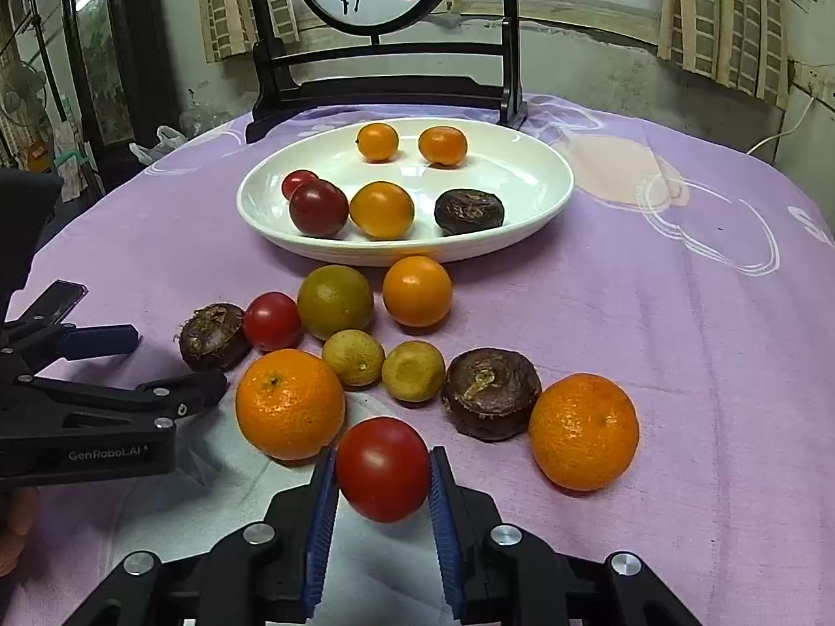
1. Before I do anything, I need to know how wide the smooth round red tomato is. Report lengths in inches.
1.0 inches
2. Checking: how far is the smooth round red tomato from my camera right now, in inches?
4.1 inches
